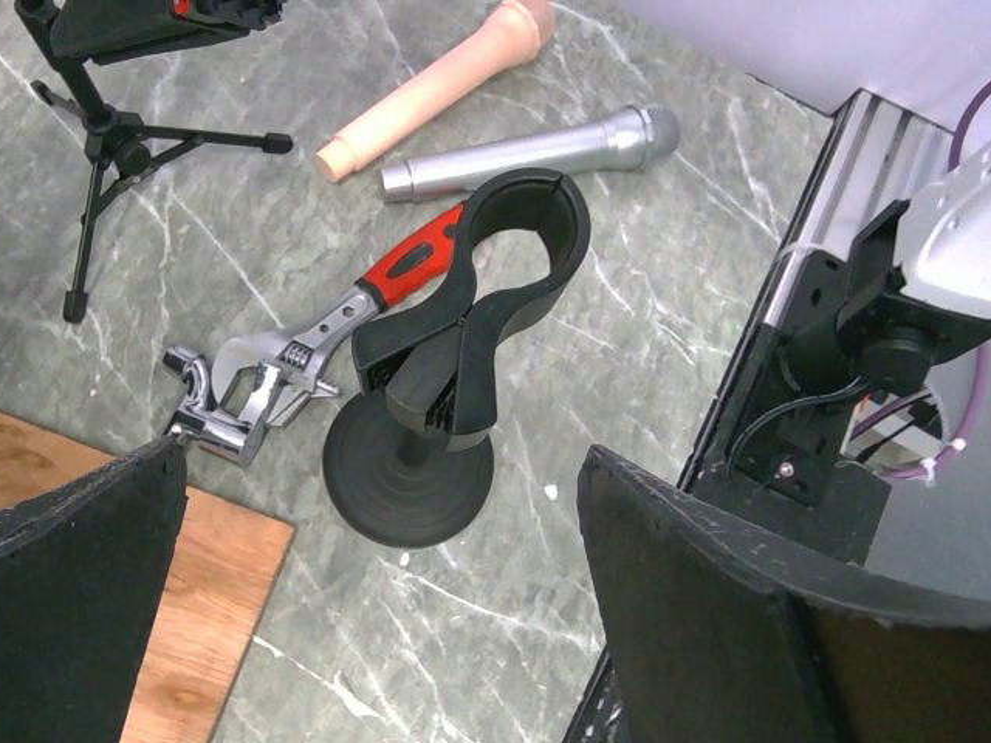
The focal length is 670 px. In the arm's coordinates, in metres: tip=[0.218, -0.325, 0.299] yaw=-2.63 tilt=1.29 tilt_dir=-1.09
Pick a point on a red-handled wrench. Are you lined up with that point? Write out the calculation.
Red-handled wrench: at (319, 338)
Spot straight below the gripper: (347, 582)
Error right in the image ≈ -0.027 m
Error up in the image ≈ 0.156 m
Image right, in the arm's axes = (cos(yaw), sin(yaw)) = (cos(-2.63), sin(-2.63)) = (-0.872, -0.490)
Image up, in the arm's axes = (-sin(yaw), cos(yaw)) = (0.490, -0.872)
Move = error right × image right + error up × image up = -0.027 × (-0.872, -0.490) + 0.156 × (0.490, -0.872) = (0.100, -0.123) m
Goal = tip + move = (0.218, -0.325) + (0.100, -0.123) = (0.318, -0.448) m
Length of the move = √(0.100² + (-0.123)²) = 0.159 m
Lined up (within 0.02 m)? 0.159 ≥ 0.02, so no
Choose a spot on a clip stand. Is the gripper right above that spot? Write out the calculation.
Clip stand: at (469, 302)
Spot straight below the gripper: (347, 582)
Error right in the image ≈ 0.029 m
Error up in the image ≈ 0.064 m
Image right, in the arm's axes = (cos(yaw), sin(yaw)) = (cos(-2.63), sin(-2.63)) = (-0.872, -0.490)
Image up, in the arm's axes = (-sin(yaw), cos(yaw)) = (0.490, -0.872)
Move = error right × image right + error up × image up = 0.029 × (-0.872, -0.490) + 0.064 × (0.490, -0.872) = (0.006, -0.070) m
Goal = tip + move = (0.218, -0.325) + (0.006, -0.070) = (0.224, -0.395) m
Length of the move = √(0.006² + (-0.070)²) = 0.070 m
Lined up (within 0.02 m)? 0.070 ≥ 0.02, so no
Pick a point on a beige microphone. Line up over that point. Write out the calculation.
Beige microphone: at (435, 85)
Spot straight below the gripper: (347, 582)
Error right in the image ≈ 0.048 m
Error up in the image ≈ 0.362 m
Image right, in the arm's axes = (cos(yaw), sin(yaw)) = (cos(-2.63), sin(-2.63)) = (-0.872, -0.490)
Image up, in the arm's axes = (-sin(yaw), cos(yaw)) = (0.490, -0.872)
Move = error right × image right + error up × image up = 0.048 × (-0.872, -0.490) + 0.362 × (0.490, -0.872) = (0.136, -0.339) m
Goal = tip + move = (0.218, -0.325) + (0.136, -0.339) = (0.354, -0.664) m
Length of the move = √(0.136² + (-0.339)²) = 0.365 m
Already lined up (within 0.02 m)? 0.365 ≥ 0.02, so no
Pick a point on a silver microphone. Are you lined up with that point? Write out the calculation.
Silver microphone: at (528, 147)
Spot straight below the gripper: (347, 582)
Error right in the image ≈ 0.119 m
Error up in the image ≈ 0.310 m
Image right, in the arm's axes = (cos(yaw), sin(yaw)) = (cos(-2.63), sin(-2.63)) = (-0.872, -0.490)
Image up, in the arm's axes = (-sin(yaw), cos(yaw)) = (0.490, -0.872)
Move = error right × image right + error up × image up = 0.119 × (-0.872, -0.490) + 0.310 × (0.490, -0.872) = (0.048, -0.329) m
Goal = tip + move = (0.218, -0.325) + (0.048, -0.329) = (0.266, -0.654) m
Length of the move = √(0.048² + (-0.329)²) = 0.332 m
Lined up (within 0.02 m)? 0.332 ≥ 0.02, so no
